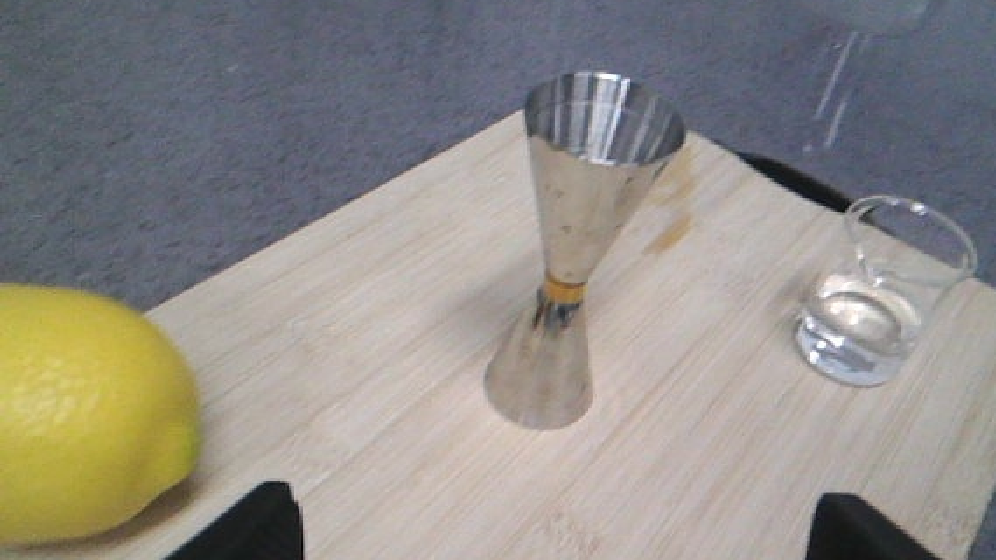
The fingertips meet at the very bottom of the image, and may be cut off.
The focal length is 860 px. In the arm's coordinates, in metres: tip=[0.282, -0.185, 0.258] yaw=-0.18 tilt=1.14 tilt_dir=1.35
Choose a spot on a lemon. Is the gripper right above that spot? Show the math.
Lemon: at (98, 394)
Where the gripper would land: below the image
Offset right in the image ≈ -0.105 m
Offset up in the image ≈ 0.078 m
Image right, in the arm's axes = (cos(yaw), sin(yaw)) = (cos(-0.18), sin(-0.18)) = (0.984, -0.179)
Image up, in the arm's axes = (-sin(yaw), cos(yaw)) = (0.179, 0.984)
Move = offset right × image right + offset up × image up = -0.105 × (0.984, -0.179) + 0.078 × (0.179, 0.984) = (-0.089, 0.096) m
Goal = tip + move = (0.282, -0.185) + (-0.089, 0.096) = (0.193, -0.089) m
Length of the move = √((-0.089)² + 0.096²) = 0.131 m
Lined up (within 0.02 m)? 0.131 ≥ 0.02, so no
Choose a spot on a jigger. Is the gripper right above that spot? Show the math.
Jigger: at (604, 135)
Where the gripper would land: below the image
Offset right in the image ≈ 0.018 m
Offset up in the image ≈ 0.161 m
Image right, in the arm's axes = (cos(yaw), sin(yaw)) = (cos(-0.18), sin(-0.18)) = (0.984, -0.179)
Image up, in the arm's axes = (-sin(yaw), cos(yaw)) = (0.179, 0.984)
Move = offset right × image right + offset up × image up = 0.018 × (0.984, -0.179) + 0.161 × (0.179, 0.984) = (0.047, 0.155) m
Goal = tip + move = (0.282, -0.185) + (0.047, 0.155) = (0.329, -0.030) m
Length of the move = √(0.047² + 0.155²) = 0.162 m
Lined up (within 0.02 m)? 0.162 ≥ 0.02, so no
